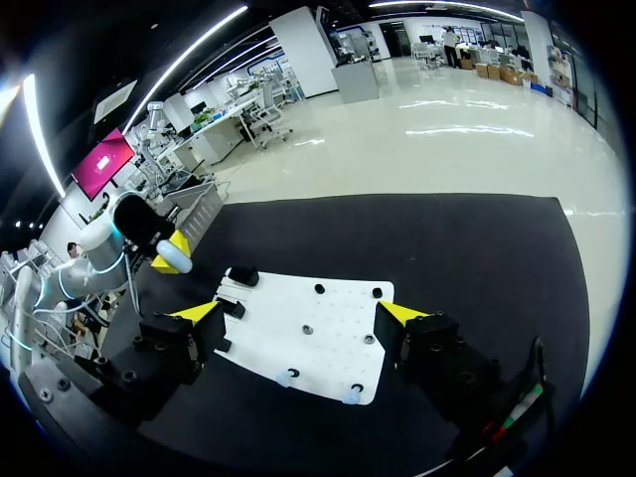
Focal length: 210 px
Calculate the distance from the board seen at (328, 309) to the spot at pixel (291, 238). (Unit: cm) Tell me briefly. roughly 16.3 centimeters
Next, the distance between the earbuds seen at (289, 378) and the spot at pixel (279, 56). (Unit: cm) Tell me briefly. Looks like 661.0 centimeters.
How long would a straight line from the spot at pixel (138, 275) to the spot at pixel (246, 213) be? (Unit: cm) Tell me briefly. 46.4 centimeters
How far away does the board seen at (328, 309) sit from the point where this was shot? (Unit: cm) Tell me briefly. 26.4 centimeters from the camera.
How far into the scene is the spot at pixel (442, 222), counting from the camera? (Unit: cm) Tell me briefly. About 28.6 centimeters.
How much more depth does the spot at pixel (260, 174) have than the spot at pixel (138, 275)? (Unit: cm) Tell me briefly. 189.4 centimeters.
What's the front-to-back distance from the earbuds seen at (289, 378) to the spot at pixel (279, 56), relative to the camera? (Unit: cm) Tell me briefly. The gap is 413.1 centimeters.
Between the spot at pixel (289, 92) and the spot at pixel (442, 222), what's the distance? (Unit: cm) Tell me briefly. Estimated: 549.9 centimeters.
